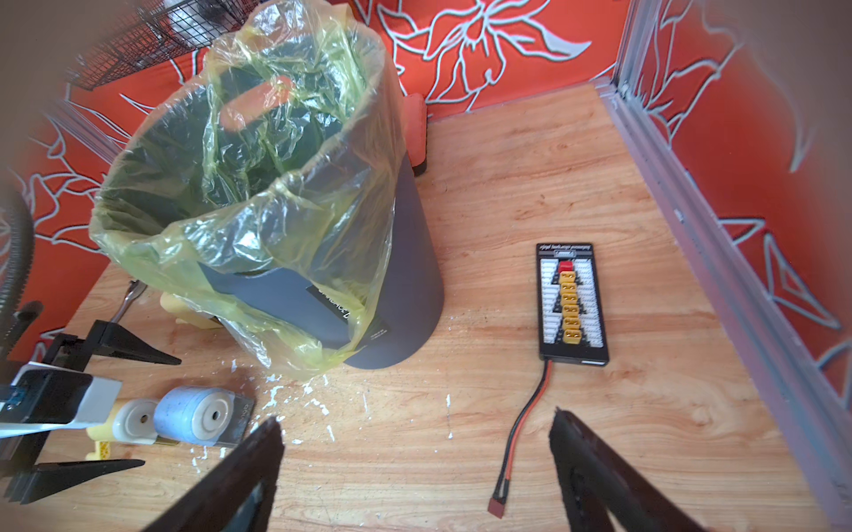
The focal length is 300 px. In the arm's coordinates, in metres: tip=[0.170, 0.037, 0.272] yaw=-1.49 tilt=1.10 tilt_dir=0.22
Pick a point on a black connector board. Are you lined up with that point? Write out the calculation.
Black connector board: pixel (571, 303)
Spot straight below the gripper: (487, 470)
Error right in the image: about 0.117 m
Error up in the image: about 0.149 m
Image right, in the arm's axes = (cos(yaw), sin(yaw)) = (cos(-1.49), sin(-1.49)) = (0.081, -0.997)
Image up, in the arm's axes = (-sin(yaw), cos(yaw)) = (0.997, 0.081)
Move = error right * image right + error up * image up = 0.117 * (0.081, -0.997) + 0.149 * (0.997, 0.081) = (0.158, -0.105) m
New position = tip + move = (0.170, 0.037) + (0.158, -0.105) = (0.328, -0.068) m
Length of the move = sqrt(0.158^2 + (-0.105)^2) = 0.190 m
Lined up (within 0.02 m)? 0.190 >= 0.02, so no
